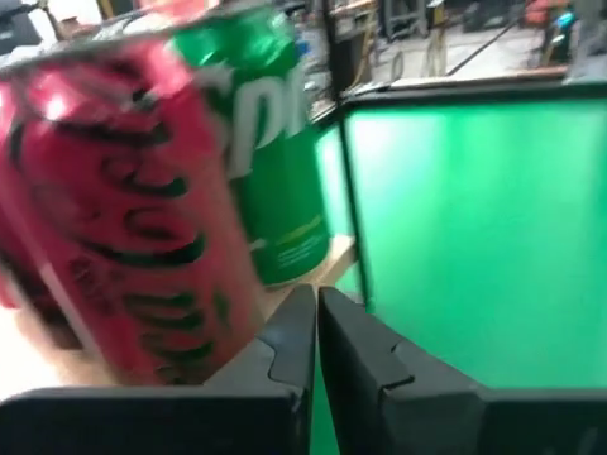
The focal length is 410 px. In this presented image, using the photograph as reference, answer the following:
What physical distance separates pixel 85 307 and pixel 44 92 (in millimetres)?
63

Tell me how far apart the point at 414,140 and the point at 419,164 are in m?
0.070

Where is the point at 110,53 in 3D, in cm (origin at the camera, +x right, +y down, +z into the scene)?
(-4.6, -4.1, 9.5)

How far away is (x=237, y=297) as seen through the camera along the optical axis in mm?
135

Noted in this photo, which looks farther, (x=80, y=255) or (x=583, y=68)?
(x=583, y=68)

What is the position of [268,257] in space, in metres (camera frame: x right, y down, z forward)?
(-0.016, 0.013, 0.184)

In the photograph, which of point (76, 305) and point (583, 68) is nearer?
point (76, 305)

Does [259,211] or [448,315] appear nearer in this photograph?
[259,211]

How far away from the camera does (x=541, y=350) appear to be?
7.81 inches

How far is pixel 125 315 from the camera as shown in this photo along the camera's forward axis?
0.396ft

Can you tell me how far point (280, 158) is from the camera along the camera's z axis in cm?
16.7

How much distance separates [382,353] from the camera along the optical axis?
68 mm

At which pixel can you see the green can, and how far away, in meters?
(275, 139), 0.162 meters

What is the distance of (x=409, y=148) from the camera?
457 mm

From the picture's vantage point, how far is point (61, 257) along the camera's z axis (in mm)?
110

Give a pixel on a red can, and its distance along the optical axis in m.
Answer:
[142,215], 0.107 m

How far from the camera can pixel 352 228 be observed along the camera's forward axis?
22.2 centimetres

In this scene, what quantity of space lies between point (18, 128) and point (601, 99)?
561mm

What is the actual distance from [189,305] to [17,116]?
67 mm
